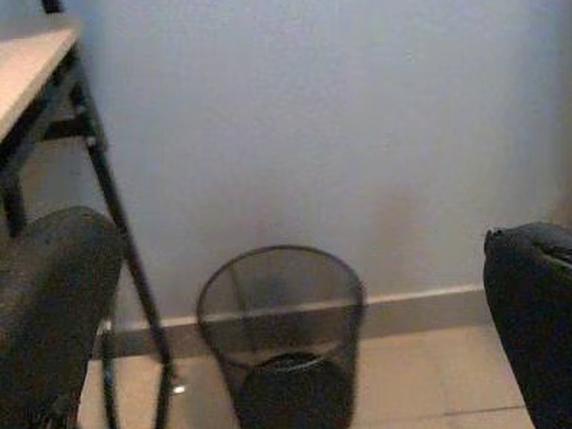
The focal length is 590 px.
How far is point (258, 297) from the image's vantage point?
42.14 inches

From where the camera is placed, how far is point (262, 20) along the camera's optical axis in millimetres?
812

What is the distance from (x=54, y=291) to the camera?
74 millimetres

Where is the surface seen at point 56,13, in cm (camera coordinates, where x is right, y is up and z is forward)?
(-29.6, 25.9, 74.1)

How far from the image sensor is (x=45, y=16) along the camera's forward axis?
0.743m

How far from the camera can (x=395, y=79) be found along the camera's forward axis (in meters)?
0.871

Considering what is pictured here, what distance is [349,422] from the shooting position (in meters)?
1.006

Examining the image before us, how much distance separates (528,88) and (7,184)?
734mm

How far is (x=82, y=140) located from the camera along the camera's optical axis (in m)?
0.817

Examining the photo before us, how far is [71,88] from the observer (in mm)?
744

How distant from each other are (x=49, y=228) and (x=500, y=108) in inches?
36.11

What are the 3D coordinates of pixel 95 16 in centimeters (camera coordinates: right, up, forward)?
(-26.0, 27.1, 78.9)

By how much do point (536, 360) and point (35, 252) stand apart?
7.1 cm

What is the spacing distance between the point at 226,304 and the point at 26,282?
1004 millimetres

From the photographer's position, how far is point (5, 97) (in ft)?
1.771

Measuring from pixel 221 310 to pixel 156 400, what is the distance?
0.638 feet

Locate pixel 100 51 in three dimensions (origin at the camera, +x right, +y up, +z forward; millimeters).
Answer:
(-261, 230, 813)

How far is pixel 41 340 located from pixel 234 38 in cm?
79.8
